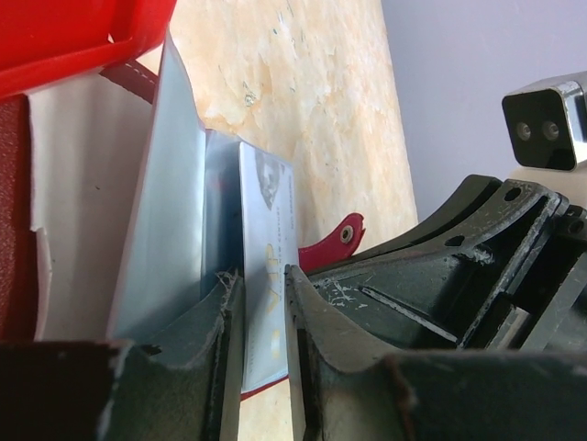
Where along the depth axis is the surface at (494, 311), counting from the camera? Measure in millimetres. about 178mm
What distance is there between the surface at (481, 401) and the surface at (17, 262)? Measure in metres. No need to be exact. about 0.09m
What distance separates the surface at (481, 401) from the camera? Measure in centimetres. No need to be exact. about 3cm
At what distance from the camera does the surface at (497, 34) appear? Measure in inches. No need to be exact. about 23in
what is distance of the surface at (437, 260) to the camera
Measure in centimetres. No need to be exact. about 19cm
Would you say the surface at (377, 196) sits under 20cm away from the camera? no
